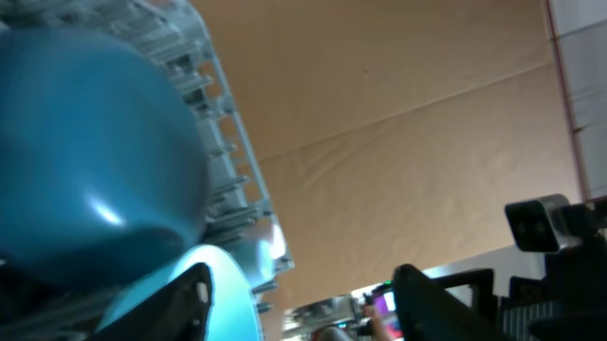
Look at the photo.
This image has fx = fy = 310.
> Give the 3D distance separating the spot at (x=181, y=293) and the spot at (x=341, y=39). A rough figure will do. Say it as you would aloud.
Seven hundred twelve millimetres.
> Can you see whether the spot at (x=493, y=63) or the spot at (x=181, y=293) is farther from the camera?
The spot at (x=493, y=63).
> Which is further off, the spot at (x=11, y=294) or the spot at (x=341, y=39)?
The spot at (x=341, y=39).
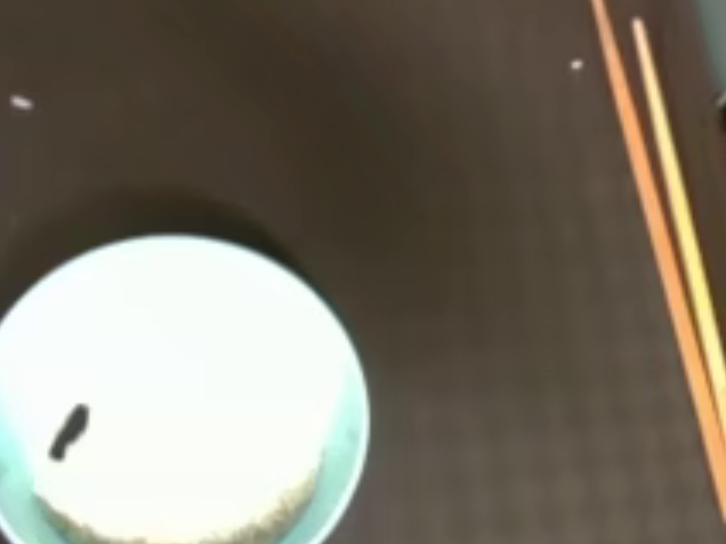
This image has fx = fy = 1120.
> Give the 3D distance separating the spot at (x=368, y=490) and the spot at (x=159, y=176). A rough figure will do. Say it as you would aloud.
One hundred forty-one millimetres.
